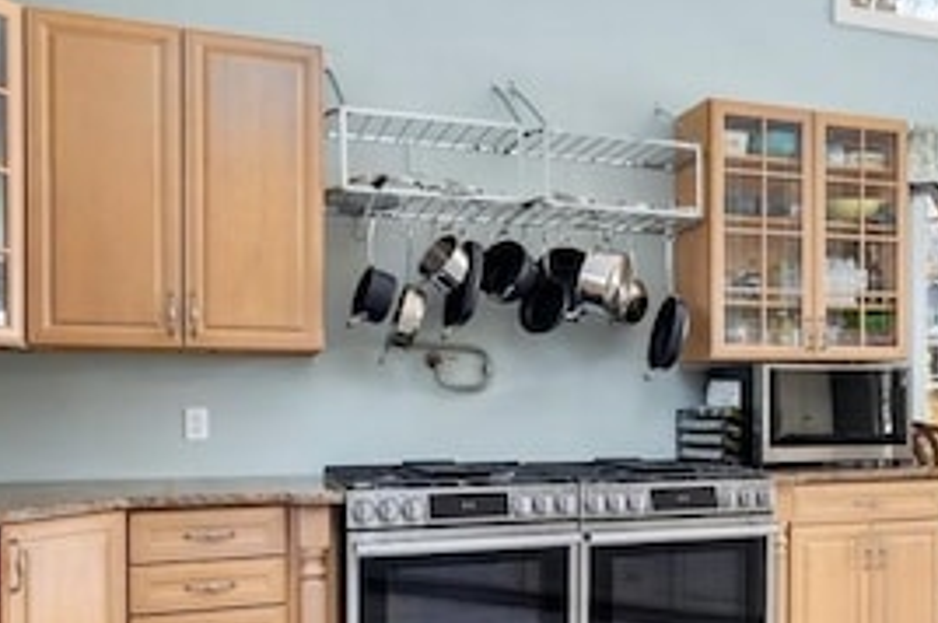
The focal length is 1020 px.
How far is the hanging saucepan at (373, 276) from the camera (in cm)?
337.1
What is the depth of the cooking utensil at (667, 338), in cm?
376.6
